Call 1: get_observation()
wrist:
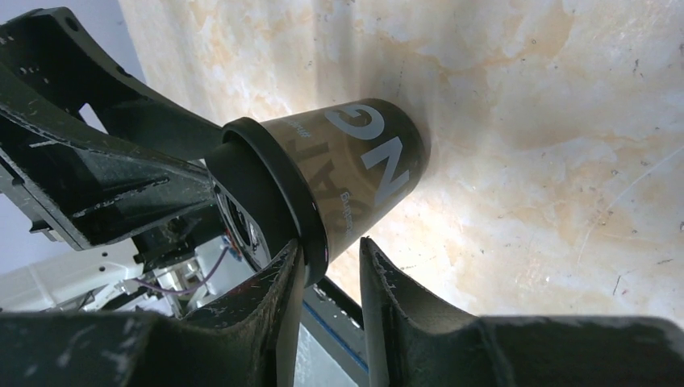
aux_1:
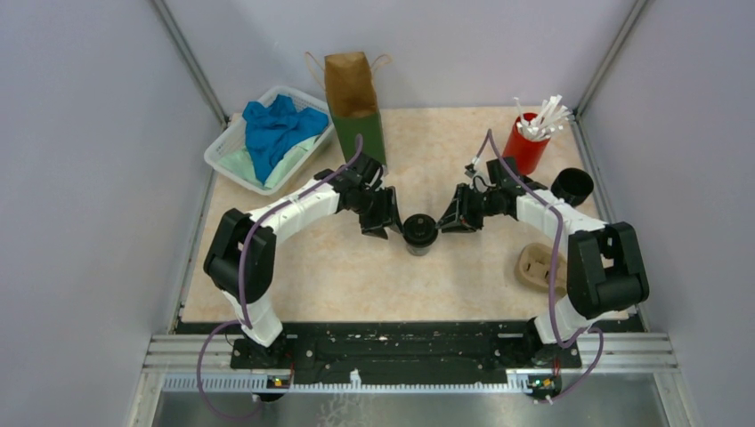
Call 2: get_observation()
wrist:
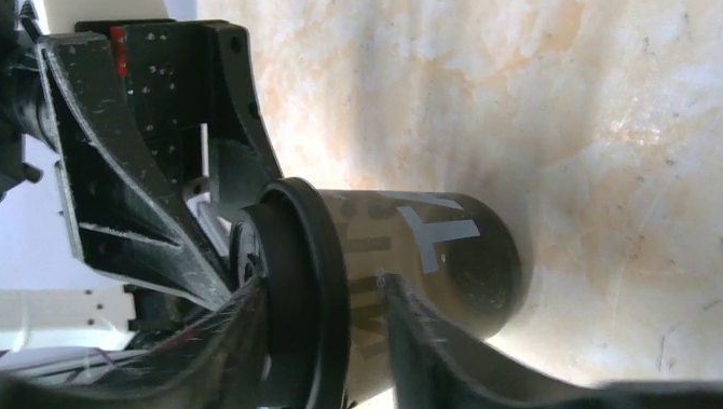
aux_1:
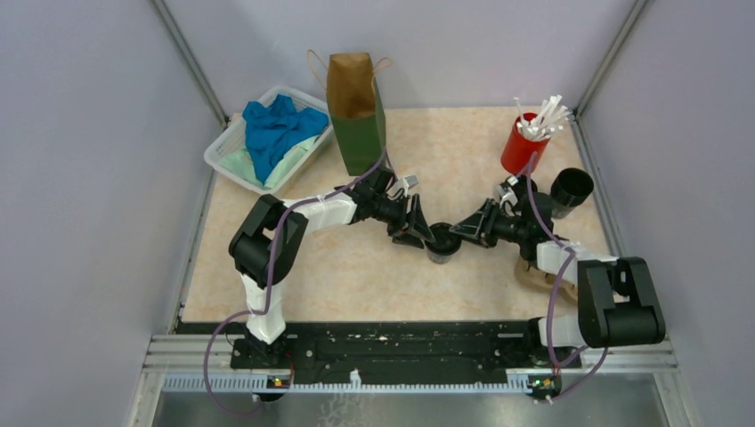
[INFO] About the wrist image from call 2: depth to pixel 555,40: 17.2 cm
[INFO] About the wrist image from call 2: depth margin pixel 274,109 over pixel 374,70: 16.5 cm
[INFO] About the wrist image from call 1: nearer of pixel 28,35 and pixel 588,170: Pixel 588,170
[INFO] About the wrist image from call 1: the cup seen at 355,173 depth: 16.0 cm
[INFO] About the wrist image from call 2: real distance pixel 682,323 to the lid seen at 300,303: 11.4 cm
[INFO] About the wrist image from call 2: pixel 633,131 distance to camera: 15.0 cm
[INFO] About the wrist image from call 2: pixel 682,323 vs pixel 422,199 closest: Pixel 682,323
